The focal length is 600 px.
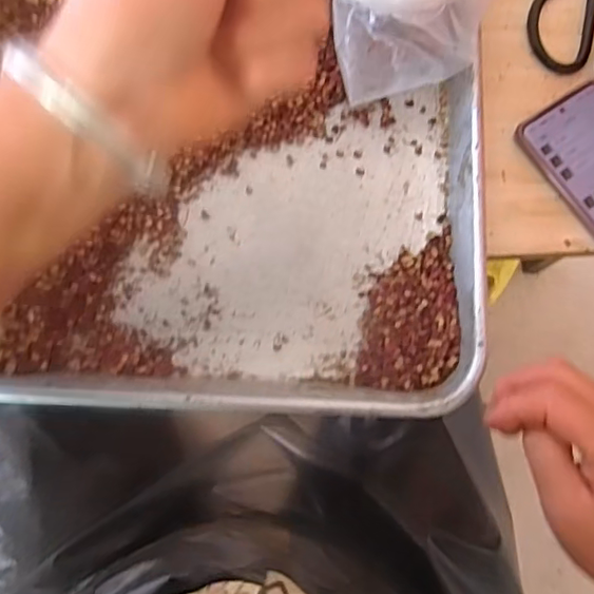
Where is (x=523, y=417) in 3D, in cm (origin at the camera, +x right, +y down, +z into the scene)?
(11.5, 5.7, 30.9)

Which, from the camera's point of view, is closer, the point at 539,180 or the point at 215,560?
the point at 539,180

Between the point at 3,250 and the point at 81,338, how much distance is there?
0.19m

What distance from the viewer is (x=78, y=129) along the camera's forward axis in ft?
0.66

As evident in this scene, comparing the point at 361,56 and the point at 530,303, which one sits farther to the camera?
the point at 530,303

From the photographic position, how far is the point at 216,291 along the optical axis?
16.06 inches

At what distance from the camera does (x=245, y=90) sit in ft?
0.70

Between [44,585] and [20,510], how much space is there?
0.06m

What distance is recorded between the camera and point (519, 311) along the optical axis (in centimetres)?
112.6

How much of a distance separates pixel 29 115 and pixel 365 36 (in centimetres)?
25.8

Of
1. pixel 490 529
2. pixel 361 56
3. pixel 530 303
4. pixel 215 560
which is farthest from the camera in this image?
pixel 530 303

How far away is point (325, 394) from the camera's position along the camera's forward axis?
0.36 metres

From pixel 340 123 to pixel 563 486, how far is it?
0.26m

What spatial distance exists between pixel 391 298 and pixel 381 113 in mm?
134

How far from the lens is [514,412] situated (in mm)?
313

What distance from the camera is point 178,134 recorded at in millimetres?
215

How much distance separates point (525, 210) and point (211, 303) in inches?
8.65

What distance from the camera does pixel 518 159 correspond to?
1.297 ft

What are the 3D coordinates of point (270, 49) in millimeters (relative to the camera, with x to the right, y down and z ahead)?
(-9, -91, 208)

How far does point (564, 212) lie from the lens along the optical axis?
0.39 m

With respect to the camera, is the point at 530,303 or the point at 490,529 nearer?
the point at 490,529

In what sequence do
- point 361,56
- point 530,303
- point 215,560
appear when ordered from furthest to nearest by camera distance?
1. point 530,303
2. point 215,560
3. point 361,56

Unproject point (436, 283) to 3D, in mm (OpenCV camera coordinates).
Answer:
(90, -11, 380)
